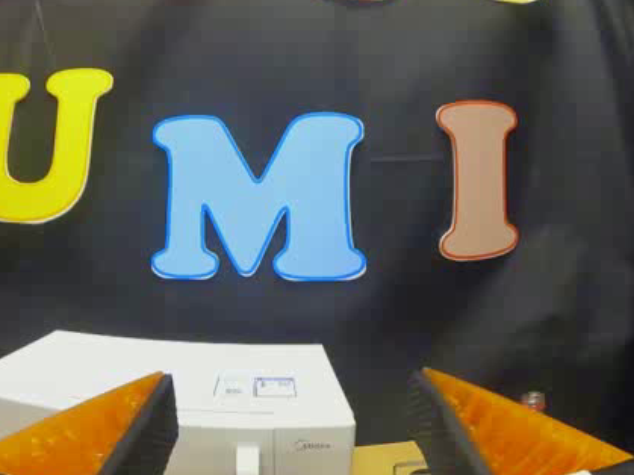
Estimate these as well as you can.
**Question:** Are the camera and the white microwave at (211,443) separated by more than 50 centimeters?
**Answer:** nope

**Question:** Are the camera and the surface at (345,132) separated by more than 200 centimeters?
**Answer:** nope

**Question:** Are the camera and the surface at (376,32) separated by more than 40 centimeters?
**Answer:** yep

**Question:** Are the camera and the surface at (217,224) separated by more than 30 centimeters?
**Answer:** yep

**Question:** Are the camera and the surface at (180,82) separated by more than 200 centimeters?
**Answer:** nope

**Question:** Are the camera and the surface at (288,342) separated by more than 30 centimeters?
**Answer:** yep

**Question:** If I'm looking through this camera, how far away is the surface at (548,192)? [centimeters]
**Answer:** 73.6 centimeters

